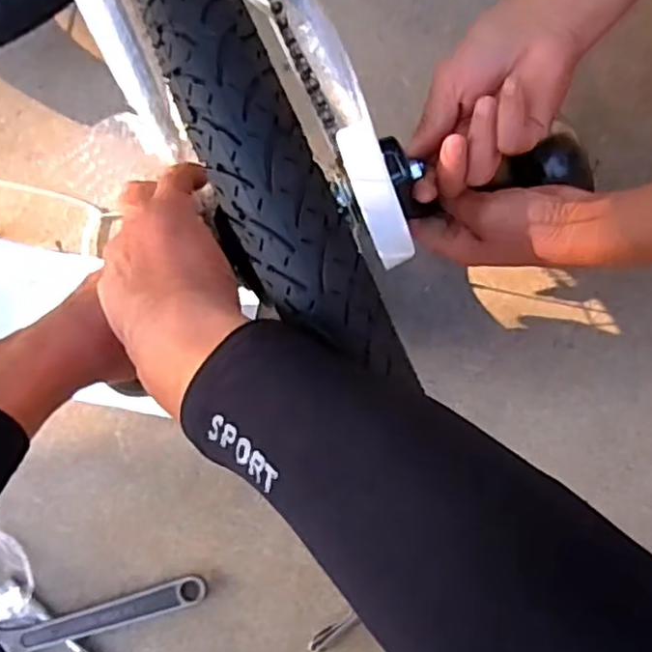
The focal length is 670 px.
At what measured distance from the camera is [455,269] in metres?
0.601

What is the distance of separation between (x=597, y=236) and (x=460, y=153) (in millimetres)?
100

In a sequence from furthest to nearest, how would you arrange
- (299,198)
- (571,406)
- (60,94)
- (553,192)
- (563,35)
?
(60,94) > (571,406) > (553,192) > (563,35) > (299,198)

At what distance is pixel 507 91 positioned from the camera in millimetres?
400

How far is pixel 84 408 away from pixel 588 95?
543 millimetres

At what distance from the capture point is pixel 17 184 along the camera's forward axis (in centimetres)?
70.3

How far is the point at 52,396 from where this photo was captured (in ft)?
1.332

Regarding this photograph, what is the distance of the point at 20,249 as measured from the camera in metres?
0.681

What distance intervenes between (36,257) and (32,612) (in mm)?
328

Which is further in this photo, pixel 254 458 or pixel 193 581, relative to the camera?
pixel 193 581

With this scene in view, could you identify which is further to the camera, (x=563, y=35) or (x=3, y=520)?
(x=3, y=520)

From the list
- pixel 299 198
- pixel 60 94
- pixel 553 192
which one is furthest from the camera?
pixel 60 94

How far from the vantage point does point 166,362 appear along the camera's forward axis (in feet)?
1.015

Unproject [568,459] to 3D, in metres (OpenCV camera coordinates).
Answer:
(0.212, 0.116, 0.556)

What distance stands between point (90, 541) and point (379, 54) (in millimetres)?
522

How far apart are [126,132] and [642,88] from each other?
44.9 centimetres

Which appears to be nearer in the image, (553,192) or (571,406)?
(553,192)

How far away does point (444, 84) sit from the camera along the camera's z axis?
0.421 m

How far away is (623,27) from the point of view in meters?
0.602

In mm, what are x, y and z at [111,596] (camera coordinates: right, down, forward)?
(-191, 245, 613)

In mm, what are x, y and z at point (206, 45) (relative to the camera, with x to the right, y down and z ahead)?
(-48, -115, 294)

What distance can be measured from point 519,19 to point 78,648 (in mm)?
606

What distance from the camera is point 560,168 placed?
1.647ft
